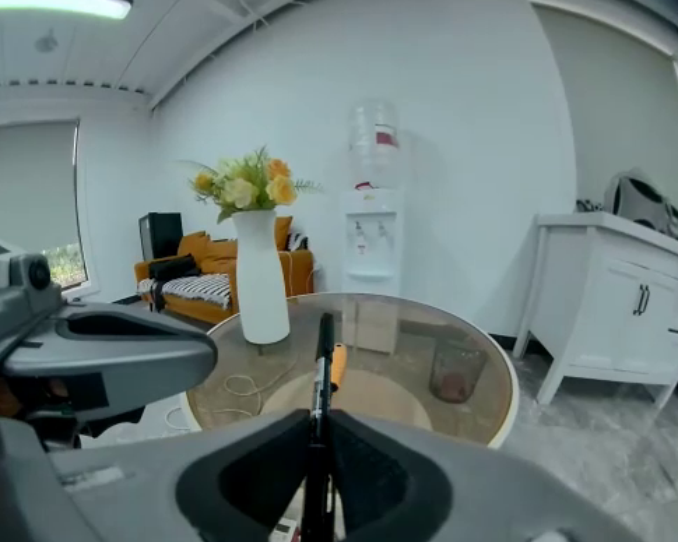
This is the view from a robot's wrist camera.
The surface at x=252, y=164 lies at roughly 309 mm from the camera.
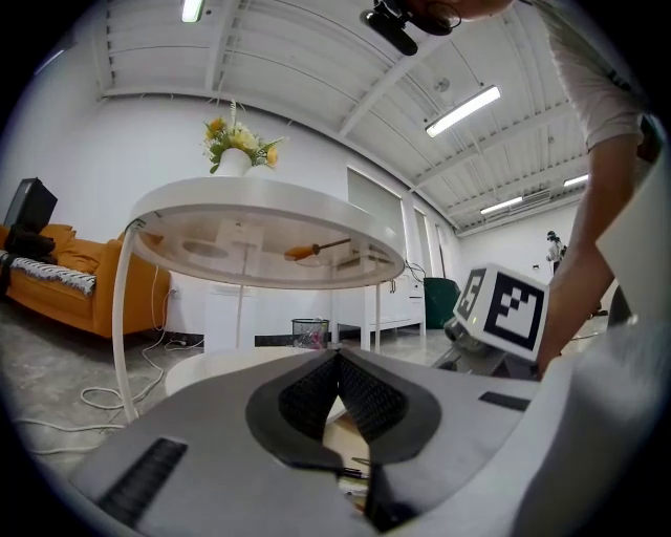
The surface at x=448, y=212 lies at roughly 3835 mm from the camera.
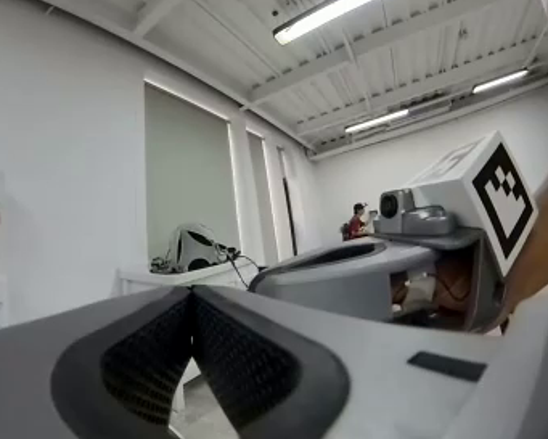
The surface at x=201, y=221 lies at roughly 2423 mm from the camera.
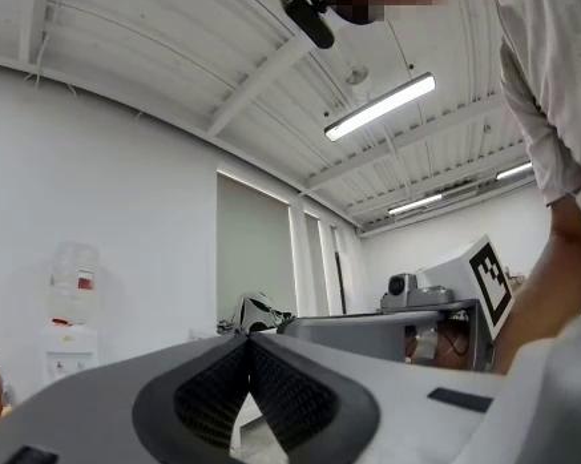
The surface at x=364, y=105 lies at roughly 1777 mm from the camera.
